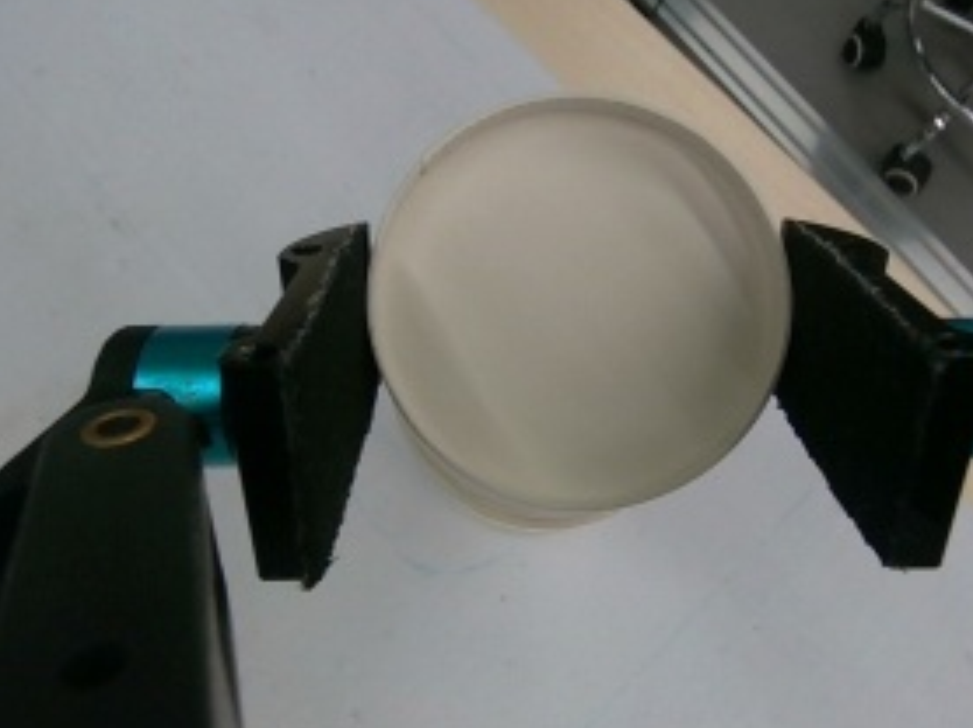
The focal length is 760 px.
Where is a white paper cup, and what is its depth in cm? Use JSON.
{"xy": [579, 271], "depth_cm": 10.3}
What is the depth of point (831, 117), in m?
1.123
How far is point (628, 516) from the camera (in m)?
0.322
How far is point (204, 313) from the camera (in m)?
0.340
